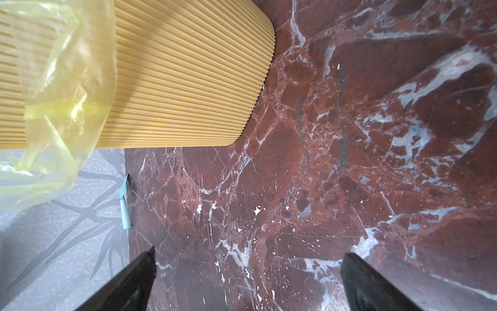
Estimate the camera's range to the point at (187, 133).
24 cm
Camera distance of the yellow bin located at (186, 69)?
19 cm
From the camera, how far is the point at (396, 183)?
16 cm
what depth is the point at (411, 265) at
16 cm
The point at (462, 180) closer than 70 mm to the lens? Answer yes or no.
no
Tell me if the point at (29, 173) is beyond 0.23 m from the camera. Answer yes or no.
no
